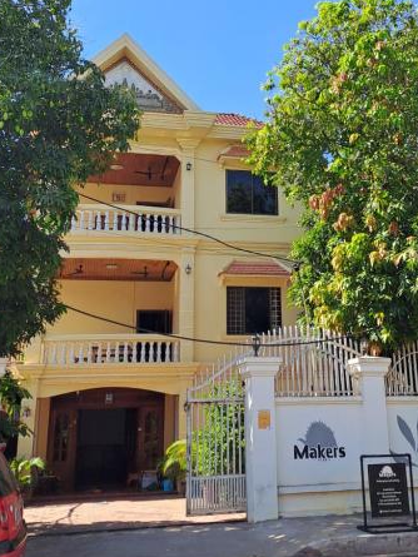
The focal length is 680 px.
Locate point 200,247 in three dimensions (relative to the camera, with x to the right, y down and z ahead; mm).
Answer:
(-209, -864, 18451)

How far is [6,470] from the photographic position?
318 inches

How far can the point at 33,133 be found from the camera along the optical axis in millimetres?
10414

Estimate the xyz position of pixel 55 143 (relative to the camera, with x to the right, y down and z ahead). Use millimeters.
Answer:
(-2403, -2137, 10747)

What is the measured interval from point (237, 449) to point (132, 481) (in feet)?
26.0

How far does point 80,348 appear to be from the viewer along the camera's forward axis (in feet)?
56.0

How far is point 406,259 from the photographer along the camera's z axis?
11000 mm

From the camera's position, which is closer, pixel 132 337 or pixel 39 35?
pixel 39 35

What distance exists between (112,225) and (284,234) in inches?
187

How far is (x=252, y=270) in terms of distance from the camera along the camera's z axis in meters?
18.3

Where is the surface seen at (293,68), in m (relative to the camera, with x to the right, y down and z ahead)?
(1.85, -4.63, 14.49)

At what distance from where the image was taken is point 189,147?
18730 mm

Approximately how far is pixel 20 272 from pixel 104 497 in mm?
7994

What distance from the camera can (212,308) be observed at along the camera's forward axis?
1824 centimetres

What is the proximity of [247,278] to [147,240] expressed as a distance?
290 centimetres

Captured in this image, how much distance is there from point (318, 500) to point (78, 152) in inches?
261

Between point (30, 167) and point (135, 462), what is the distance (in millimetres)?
11594

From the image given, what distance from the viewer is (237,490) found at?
11.1 metres

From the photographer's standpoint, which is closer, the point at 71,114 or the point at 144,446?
the point at 71,114

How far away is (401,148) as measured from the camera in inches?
503

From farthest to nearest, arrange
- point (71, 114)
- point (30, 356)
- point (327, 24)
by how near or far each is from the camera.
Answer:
point (30, 356), point (327, 24), point (71, 114)

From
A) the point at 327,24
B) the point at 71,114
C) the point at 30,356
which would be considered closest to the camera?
the point at 71,114

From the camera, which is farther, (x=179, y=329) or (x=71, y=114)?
(x=179, y=329)
